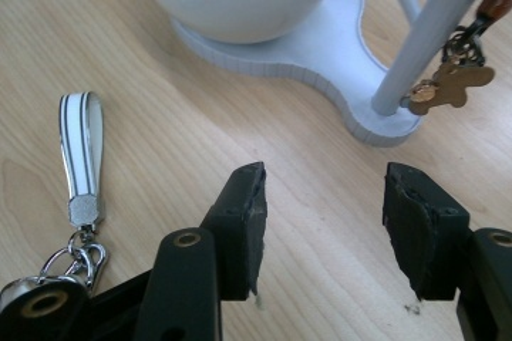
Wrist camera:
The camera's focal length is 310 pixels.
**Taking the small brass-coloured key charm at x=455, y=77 as the fixed target, in which direction, right or left, must the white stand at x=320, y=56 travel within the frame?**
Right.

**Does the white striped strap at x=80, y=112 appear to the left or to the right of the white stand at x=320, y=56 in the frame?**
Left.

**Picture-wise, does getting the white stand at x=320, y=56 to the white striped strap at x=80, y=112 require moving it down or up?**
Down.

